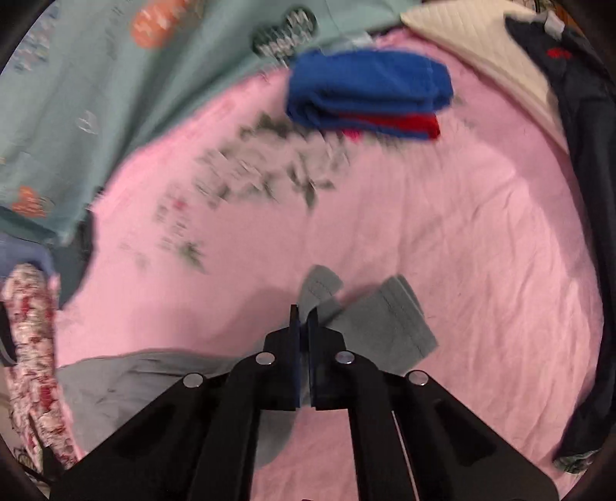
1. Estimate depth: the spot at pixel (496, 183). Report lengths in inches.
7.4 inches
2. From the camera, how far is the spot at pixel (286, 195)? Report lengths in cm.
24.4 centimeters
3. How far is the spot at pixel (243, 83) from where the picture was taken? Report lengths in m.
0.361 meters
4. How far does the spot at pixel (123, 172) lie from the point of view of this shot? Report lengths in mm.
384 millimeters
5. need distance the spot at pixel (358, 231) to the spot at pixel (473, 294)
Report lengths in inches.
4.5 inches
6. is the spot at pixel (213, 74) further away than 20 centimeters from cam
yes
